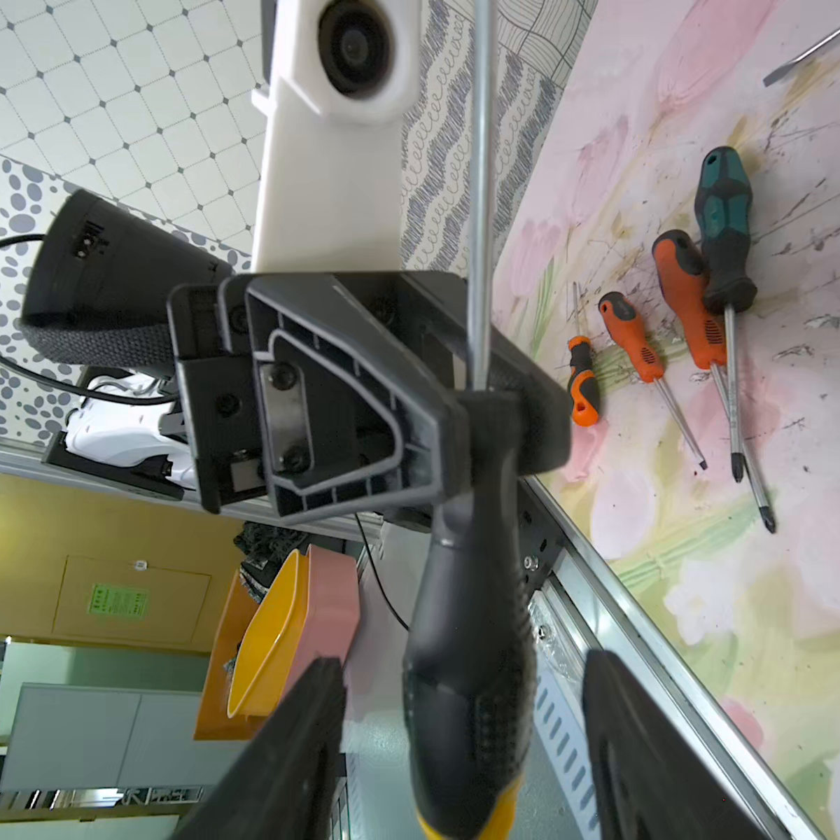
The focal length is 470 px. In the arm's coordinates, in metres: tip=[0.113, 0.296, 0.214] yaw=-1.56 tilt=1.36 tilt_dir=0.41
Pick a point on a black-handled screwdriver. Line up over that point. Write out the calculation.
Black-handled screwdriver: pixel (470, 654)
Going straight down, the gripper lands at: (460, 678)
Error right in the picture ≈ 0.008 m
Error up in the picture ≈ 0.002 m
Picture right, in the arm's axes = (cos(yaw), sin(yaw)) = (cos(-1.56), sin(-1.56)) = (0.011, -1.000)
Picture up, in the arm's axes = (-sin(yaw), cos(yaw)) = (1.000, 0.011)
Move = error right · picture right + error up · picture up = 0.008 · (0.011, -1.000) + 0.002 · (1.000, 0.011) = (0.002, -0.008) m
New position = tip + move = (0.113, 0.296) + (0.002, -0.008) = (0.115, 0.288) m
Distance to move = √(0.002² + (-0.008)²) = 0.008 m
Lined up before the move (within 0.02 m)? 0.008 < 0.02, so yes
